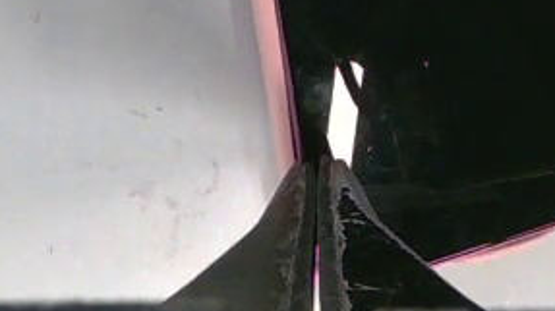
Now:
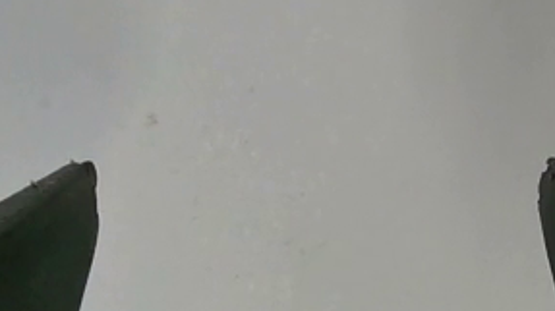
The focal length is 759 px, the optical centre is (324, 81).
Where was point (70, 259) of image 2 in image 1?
on the gripper
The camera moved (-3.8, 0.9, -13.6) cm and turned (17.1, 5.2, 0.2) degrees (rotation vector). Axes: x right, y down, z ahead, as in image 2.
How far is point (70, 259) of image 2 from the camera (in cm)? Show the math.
Same point in image 1: it moves with the camera, so can't triangulate
Depth by eye ≈ 13.3 cm
